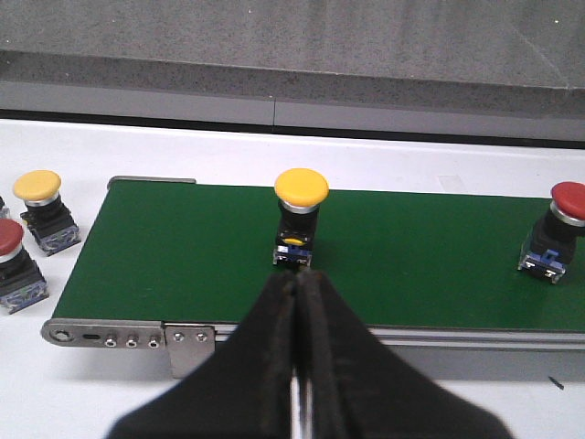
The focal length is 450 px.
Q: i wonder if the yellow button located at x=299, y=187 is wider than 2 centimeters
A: Yes.
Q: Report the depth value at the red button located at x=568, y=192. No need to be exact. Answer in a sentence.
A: The range from the camera to the red button located at x=568, y=192 is 34 centimeters.
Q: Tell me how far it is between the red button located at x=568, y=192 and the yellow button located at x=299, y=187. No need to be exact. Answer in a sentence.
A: The yellow button located at x=299, y=187 lies at a distance from the red button located at x=568, y=192 of about 20 centimeters.
